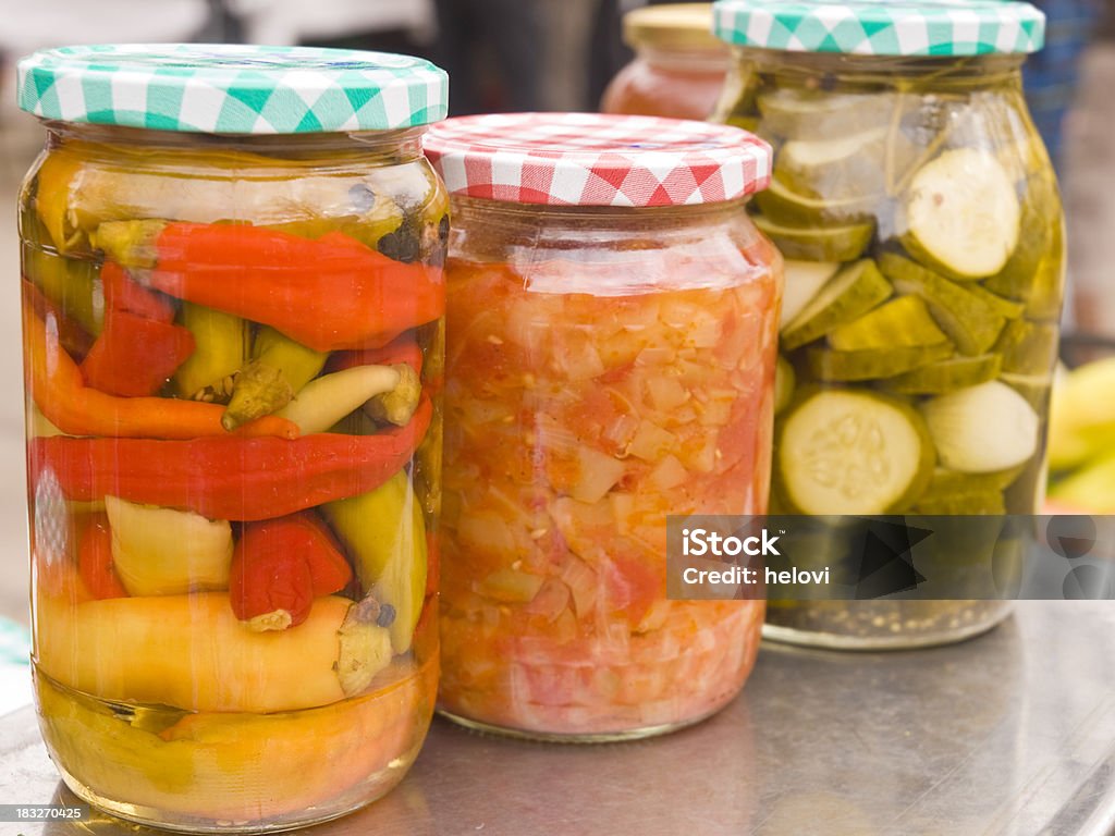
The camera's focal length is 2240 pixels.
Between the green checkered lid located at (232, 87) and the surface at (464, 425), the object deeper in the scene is the surface at (464, 425).
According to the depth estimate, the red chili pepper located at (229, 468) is 45.9cm from the camera.
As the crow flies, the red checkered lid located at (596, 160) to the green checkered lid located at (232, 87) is 9.2cm.
